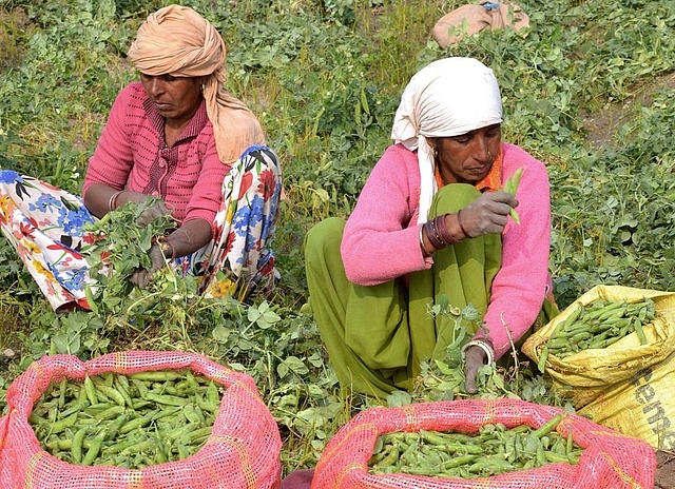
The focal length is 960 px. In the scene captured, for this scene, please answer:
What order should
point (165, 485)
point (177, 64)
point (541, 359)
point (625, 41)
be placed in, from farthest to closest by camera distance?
1. point (625, 41)
2. point (177, 64)
3. point (541, 359)
4. point (165, 485)

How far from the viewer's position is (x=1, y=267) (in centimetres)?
387

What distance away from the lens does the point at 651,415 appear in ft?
9.16

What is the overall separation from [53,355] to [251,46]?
4.18 metres

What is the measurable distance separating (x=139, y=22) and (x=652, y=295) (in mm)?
4809

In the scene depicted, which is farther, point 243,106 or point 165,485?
point 243,106

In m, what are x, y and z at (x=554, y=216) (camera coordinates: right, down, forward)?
(1.02, -0.13, 4.48)

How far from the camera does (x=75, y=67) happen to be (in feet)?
20.0

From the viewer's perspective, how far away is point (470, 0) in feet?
22.4

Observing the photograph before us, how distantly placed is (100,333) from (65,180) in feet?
5.87

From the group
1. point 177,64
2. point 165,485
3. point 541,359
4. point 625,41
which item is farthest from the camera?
point 625,41

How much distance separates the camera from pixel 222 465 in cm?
218

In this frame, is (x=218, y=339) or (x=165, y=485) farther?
(x=218, y=339)

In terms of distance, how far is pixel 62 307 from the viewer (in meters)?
3.68

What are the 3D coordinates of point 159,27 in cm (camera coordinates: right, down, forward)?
(-65, -80, 351)

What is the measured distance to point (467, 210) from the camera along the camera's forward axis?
8.60 ft

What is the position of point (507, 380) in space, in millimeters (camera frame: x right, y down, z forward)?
(519, 416, 2908)

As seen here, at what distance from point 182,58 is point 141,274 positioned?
33.2 inches

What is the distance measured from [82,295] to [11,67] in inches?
122

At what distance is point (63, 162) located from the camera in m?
4.76

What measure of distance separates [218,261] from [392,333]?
89cm

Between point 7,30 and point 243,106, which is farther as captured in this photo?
point 7,30

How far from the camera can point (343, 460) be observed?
225 centimetres
